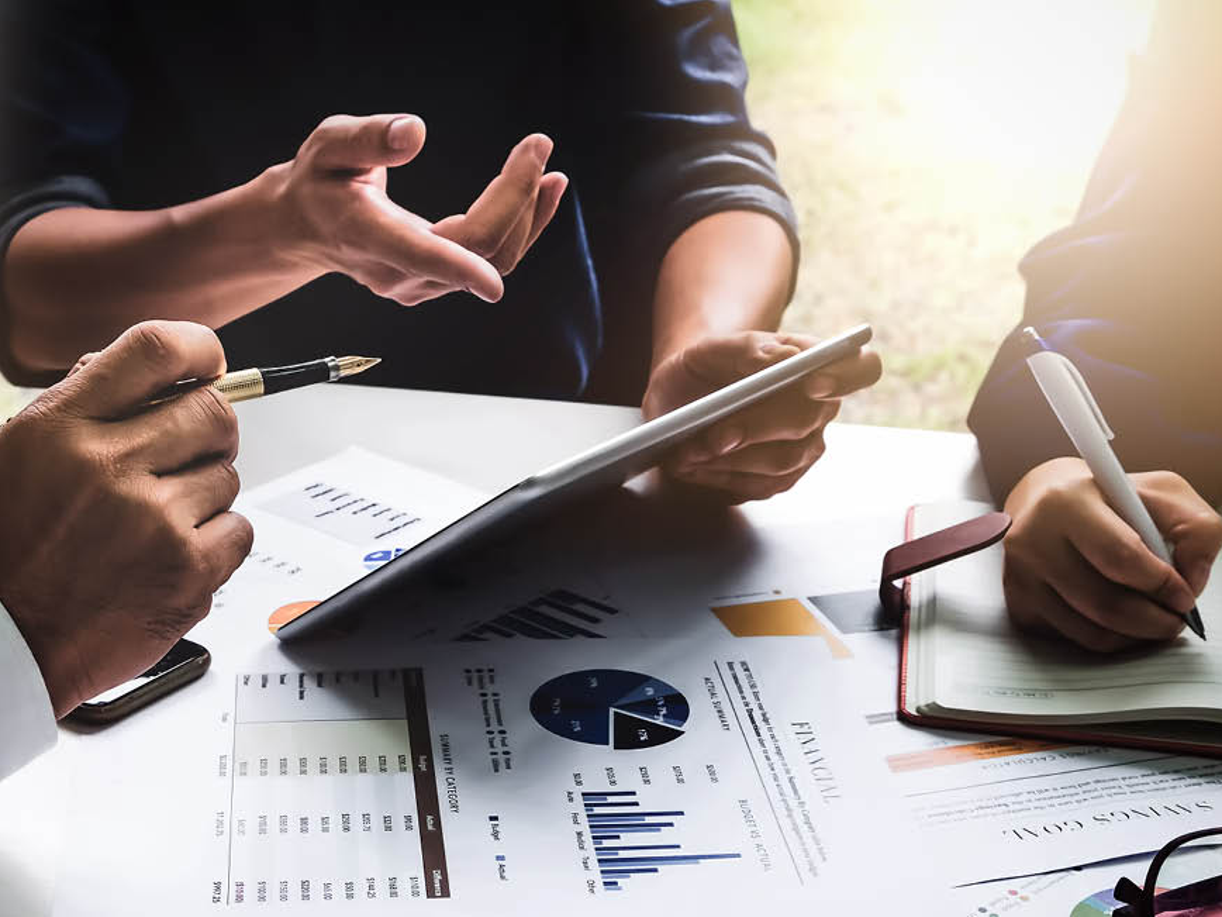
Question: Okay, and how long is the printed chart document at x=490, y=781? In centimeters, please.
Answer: about 27.1 cm

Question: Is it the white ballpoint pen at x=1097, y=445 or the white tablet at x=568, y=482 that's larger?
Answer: the white tablet

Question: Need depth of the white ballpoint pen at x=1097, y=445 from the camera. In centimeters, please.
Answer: about 69.5 cm

